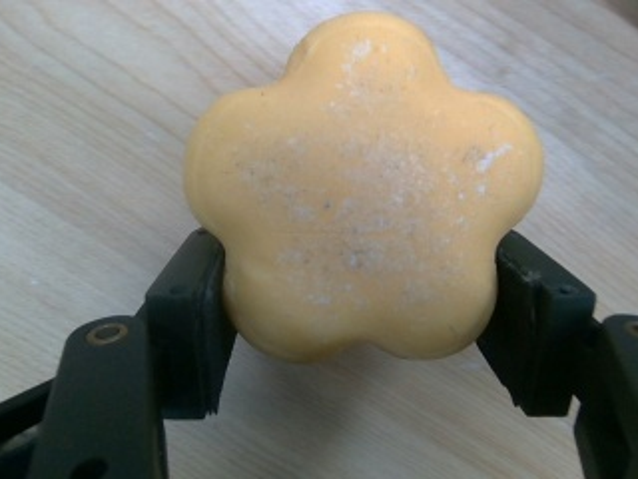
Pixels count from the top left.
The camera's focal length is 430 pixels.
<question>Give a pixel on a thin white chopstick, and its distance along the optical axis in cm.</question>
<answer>No thin white chopstick in this image.</answer>
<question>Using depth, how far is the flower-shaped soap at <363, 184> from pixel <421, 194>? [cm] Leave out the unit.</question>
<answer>1.0</answer>
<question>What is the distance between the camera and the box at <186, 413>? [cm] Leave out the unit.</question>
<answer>Not in view.</answer>
